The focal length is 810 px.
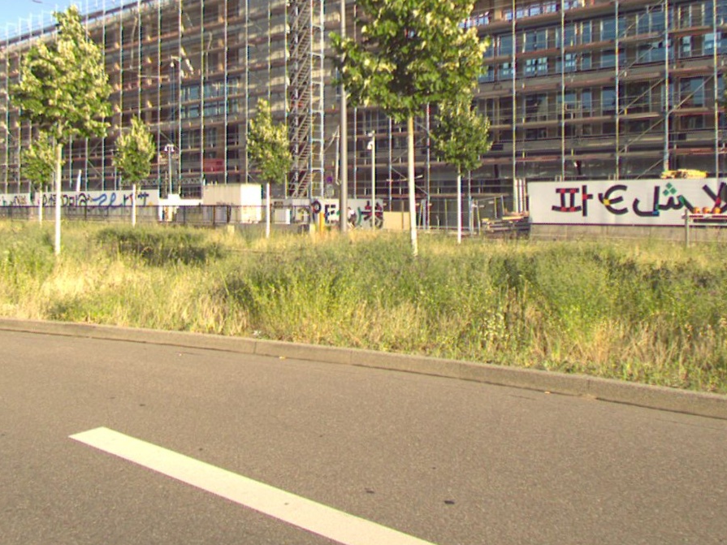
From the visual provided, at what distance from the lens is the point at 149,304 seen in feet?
31.0

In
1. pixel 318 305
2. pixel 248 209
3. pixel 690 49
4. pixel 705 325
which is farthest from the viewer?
pixel 248 209

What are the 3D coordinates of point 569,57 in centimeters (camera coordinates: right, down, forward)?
(1179, -1204, 4654)

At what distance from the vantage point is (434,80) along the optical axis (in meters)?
11.1

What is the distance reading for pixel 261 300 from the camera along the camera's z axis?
27.8 ft

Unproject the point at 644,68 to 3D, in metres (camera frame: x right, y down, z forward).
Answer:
(15.20, -10.81, 44.53)

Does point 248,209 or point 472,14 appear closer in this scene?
point 472,14

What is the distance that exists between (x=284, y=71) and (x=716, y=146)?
108 ft

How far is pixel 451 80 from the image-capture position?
10710 millimetres

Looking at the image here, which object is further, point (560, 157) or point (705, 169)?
point (560, 157)

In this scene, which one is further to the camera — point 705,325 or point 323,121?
point 323,121

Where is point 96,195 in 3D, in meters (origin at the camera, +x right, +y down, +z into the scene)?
(-22.92, -6.37, 67.65)

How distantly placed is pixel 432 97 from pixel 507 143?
4051 cm

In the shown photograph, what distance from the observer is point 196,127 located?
69506mm

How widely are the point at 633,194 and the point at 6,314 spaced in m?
33.7

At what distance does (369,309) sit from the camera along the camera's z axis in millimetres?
8926

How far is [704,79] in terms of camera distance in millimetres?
42530

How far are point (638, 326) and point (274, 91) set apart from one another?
5754cm

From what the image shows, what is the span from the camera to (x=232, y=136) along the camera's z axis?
74.0 meters

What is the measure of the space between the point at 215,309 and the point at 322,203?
4585cm

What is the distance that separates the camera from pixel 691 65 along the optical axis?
141 feet

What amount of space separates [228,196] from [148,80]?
2292 cm

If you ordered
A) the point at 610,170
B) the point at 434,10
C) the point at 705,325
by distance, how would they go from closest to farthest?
the point at 705,325 → the point at 434,10 → the point at 610,170
